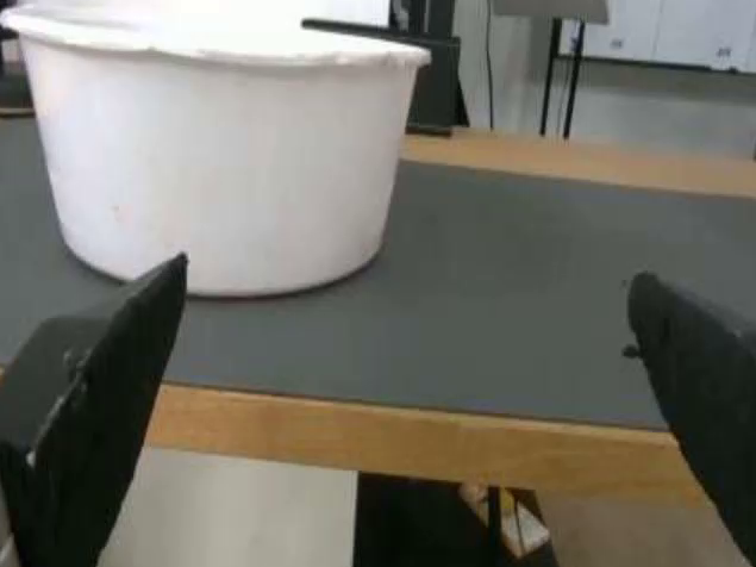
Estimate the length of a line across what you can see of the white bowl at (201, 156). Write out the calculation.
True size ≈ 18.5 cm
Opposite edges: (43, 142), (394, 174)
Apparent size = √((394 − 43)² + (174 − 142)²) = 352 px
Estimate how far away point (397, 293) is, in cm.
33.3
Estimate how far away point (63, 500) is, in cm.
8.9
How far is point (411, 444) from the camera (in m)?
0.250
